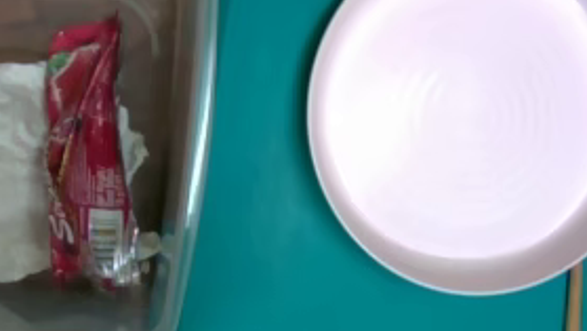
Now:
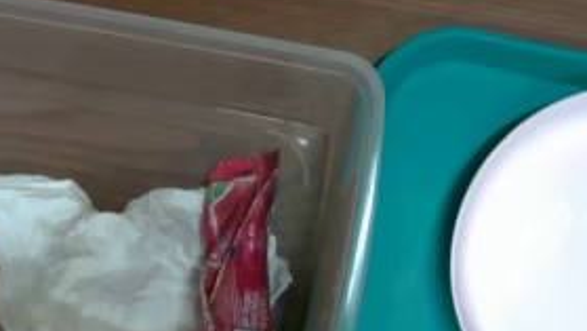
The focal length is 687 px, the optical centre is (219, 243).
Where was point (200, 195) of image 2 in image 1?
[41, 68]
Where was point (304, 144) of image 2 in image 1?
[148, 7]
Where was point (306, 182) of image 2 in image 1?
[154, 49]
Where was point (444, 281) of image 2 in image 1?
[304, 145]
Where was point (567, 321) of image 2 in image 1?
[424, 174]
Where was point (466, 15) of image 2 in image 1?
out of view
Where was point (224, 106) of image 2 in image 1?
out of view
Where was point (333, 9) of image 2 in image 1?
out of view
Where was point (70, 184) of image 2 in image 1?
out of view
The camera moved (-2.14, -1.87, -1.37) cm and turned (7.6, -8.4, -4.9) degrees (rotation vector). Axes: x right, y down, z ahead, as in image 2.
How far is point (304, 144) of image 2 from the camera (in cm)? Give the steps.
In image 1: (148, 7)
Lens distortion: small
Without the rotation = (148, 7) rotated by (-7.6, 8.4, 4.9) degrees = (266, 105)
Shift in y = 105 − 144 = -39 px
Pixels from centre = 105 − 243 = -138 px
Depth = (focal length × move down − pixels from centre × move ahead) ÷ shift = (687 × (-1.87) − (-138) × (-1.37)) ÷ (-39) = (-1284.69 − 189.06) ÷ (-39) = -1473.75 ÷ (-39) = 37.8 cm
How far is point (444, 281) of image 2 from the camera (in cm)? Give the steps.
In image 1: (304, 145)
Lens distortion: small
Without the rotation = (304, 145) rotated by (-7.6, 8.4, 4.9) degrees = (412, 247)
Shift in y = 247 − 281 = -34 px
Pixels from centre = 247 − 243 = 4 px
Depth = (focal length × move down − pixels from centre × move ahead) ÷ shift = (687 × (-1.87) − 4 × (-1.37)) ÷ (-34) = (-1284.69 − (-5.48)) ÷ (-34) = -1279.21 ÷ (-34) = 37.6 cm
